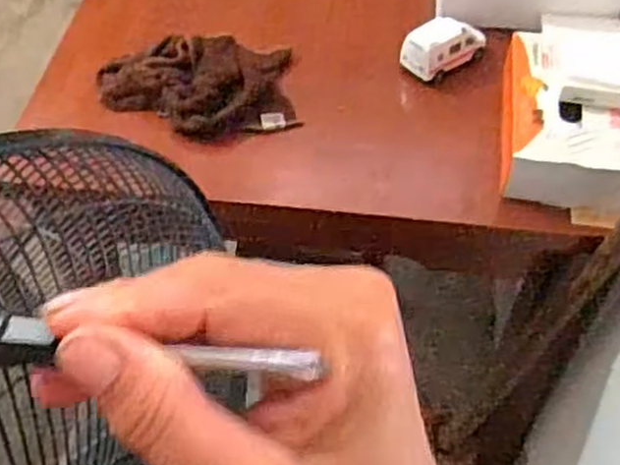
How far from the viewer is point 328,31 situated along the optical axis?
1035 millimetres

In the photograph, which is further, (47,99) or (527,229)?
(47,99)

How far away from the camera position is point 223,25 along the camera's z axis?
102.5cm

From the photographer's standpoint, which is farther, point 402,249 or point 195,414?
point 402,249

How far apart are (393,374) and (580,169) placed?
2.165 ft

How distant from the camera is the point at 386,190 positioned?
87.7 cm

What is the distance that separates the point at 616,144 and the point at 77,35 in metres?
0.669

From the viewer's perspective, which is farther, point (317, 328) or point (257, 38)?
point (257, 38)

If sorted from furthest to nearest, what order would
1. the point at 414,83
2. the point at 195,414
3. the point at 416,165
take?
1. the point at 414,83
2. the point at 416,165
3. the point at 195,414

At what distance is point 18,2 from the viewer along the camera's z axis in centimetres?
228.1

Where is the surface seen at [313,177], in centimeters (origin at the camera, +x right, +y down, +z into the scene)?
(0.4, -6.4, 89.7)

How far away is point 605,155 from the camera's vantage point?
795mm

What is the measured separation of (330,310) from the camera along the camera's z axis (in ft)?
0.608

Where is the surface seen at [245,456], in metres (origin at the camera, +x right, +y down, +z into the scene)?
(-0.015, 0.051, 0.185)

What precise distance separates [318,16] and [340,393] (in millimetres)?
925

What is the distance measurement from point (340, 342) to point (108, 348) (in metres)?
0.053

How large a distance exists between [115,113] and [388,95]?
0.336 m

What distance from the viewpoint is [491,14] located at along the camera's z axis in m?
0.969

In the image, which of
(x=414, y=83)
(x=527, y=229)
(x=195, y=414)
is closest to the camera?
(x=195, y=414)

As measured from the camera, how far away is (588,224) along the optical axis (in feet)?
2.699

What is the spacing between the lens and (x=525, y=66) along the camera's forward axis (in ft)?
2.836

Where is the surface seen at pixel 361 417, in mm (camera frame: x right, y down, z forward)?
(12, 43, 189)

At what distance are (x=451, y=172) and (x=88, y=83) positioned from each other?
0.454 metres
